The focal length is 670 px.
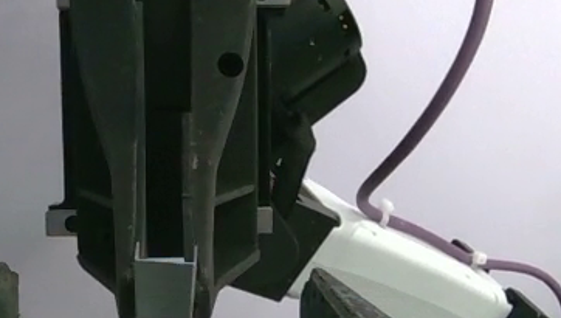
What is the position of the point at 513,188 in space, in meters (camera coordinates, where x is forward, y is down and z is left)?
(0.925, 0.040, -0.301)

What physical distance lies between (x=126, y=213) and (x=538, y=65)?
84.6 centimetres

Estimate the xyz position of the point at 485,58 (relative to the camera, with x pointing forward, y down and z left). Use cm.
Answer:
(89.9, -12.6, -25.5)

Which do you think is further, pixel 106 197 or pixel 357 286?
pixel 357 286

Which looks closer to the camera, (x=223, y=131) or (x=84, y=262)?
(x=223, y=131)

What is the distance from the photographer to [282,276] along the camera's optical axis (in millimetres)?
347

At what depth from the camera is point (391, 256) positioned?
0.402 metres

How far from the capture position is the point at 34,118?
2.706 ft

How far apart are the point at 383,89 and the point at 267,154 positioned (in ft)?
2.095

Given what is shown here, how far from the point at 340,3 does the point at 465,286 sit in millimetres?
219

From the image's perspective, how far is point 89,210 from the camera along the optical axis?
0.696 ft

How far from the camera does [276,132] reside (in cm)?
32.7

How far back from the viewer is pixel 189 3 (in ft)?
0.685

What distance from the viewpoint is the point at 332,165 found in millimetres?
857

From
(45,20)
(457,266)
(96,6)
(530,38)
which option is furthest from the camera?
(530,38)

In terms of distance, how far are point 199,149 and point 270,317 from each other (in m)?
0.714

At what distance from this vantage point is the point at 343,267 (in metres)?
0.384

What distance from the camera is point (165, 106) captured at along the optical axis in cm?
20.9

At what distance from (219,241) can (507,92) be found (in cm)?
77.9

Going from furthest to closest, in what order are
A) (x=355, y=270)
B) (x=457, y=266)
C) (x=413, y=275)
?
(x=457, y=266) → (x=413, y=275) → (x=355, y=270)

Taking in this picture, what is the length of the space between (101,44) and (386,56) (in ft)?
2.271

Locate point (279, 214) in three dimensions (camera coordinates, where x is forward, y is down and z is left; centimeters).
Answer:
(33.9, 2.8, 0.1)

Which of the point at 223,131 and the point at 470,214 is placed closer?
the point at 223,131
